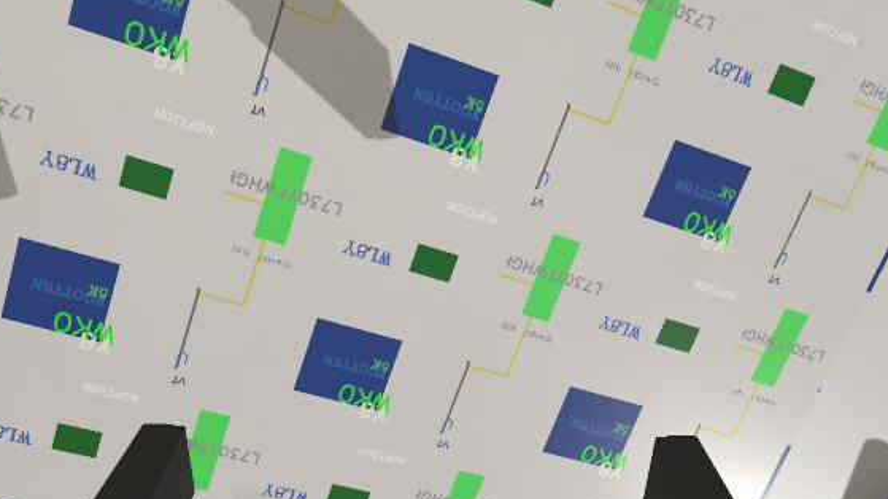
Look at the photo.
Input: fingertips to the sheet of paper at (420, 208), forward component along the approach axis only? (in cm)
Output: 5.0
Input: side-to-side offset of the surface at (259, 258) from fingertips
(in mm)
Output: 36 to the left
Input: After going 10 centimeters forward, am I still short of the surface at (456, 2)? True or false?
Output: false
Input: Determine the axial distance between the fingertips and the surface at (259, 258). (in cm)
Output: 4.4
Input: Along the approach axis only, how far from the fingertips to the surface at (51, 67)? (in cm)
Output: 4.6
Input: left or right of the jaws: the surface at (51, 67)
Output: left
